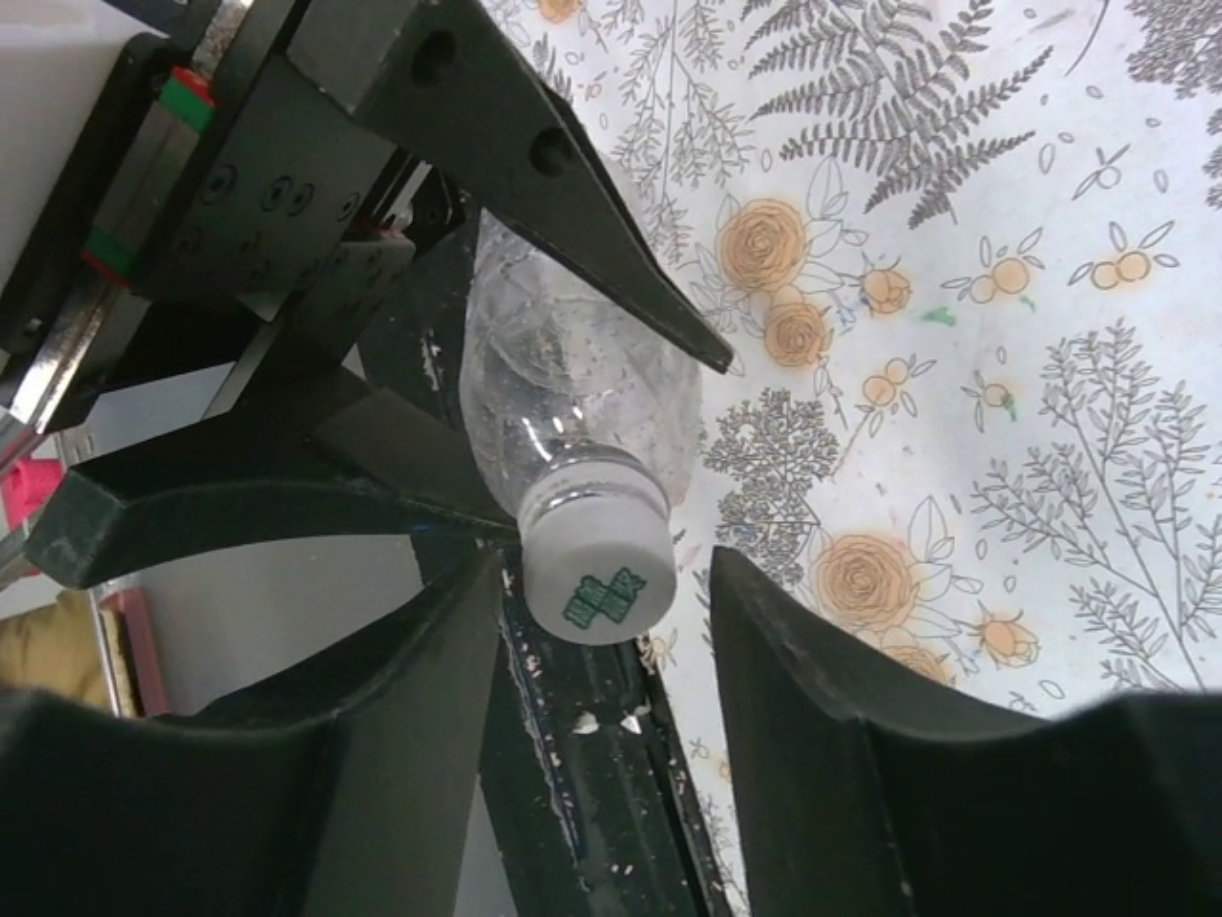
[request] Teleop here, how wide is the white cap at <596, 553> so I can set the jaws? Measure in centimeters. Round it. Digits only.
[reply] 3
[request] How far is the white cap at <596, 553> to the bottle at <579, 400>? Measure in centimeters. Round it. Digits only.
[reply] 4
